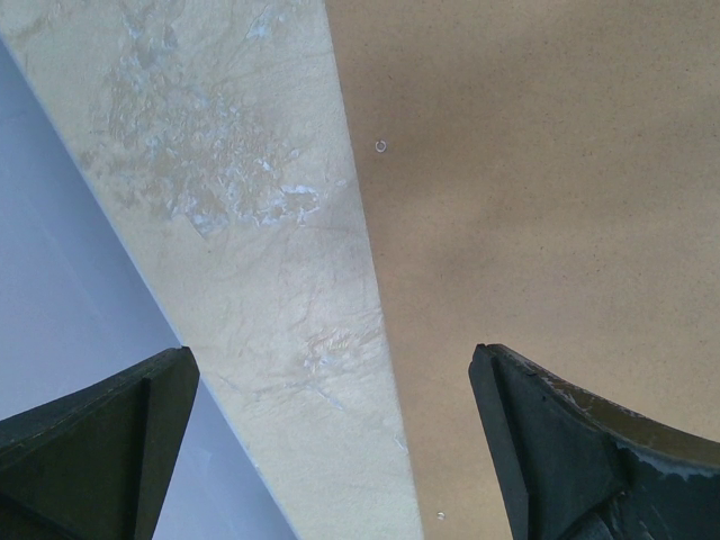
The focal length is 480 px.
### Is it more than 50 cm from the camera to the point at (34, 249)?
No

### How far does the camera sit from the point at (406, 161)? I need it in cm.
Depth: 19.8 cm.

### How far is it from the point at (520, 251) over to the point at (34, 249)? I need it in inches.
10.2 in

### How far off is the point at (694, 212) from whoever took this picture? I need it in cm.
Close to 17.2 cm.

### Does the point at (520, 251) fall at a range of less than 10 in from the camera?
Yes

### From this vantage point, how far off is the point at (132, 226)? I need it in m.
Around 0.260 m.

